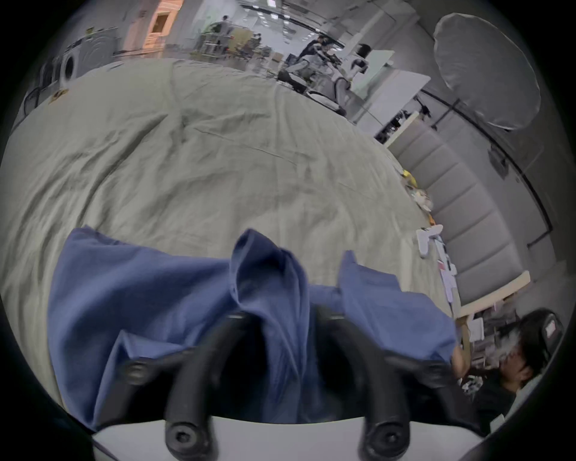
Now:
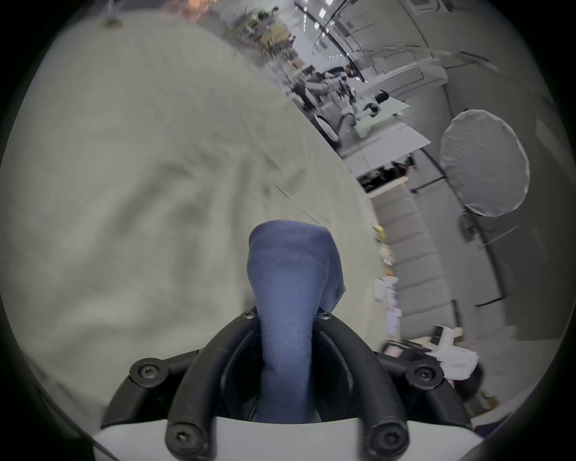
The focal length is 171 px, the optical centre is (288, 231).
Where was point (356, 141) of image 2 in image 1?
[359, 104]
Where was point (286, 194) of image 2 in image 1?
[215, 132]
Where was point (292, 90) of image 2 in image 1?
[276, 80]
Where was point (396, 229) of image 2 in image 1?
[425, 169]
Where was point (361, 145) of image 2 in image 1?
[366, 106]
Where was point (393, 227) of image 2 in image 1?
[422, 168]
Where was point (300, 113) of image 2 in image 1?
[268, 80]
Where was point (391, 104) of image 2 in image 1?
[378, 56]
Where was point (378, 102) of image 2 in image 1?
[362, 56]
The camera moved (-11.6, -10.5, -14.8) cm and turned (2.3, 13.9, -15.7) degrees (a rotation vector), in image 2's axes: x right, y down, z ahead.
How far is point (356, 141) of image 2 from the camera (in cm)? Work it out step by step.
Match in image 1: (359, 104)
Lens distortion: too large to triangulate
Depth by eye ≈ 349.4 cm
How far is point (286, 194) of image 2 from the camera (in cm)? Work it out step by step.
Match in image 1: (215, 132)
Lens distortion: too large to triangulate
Depth by eye ≈ 35.0 cm
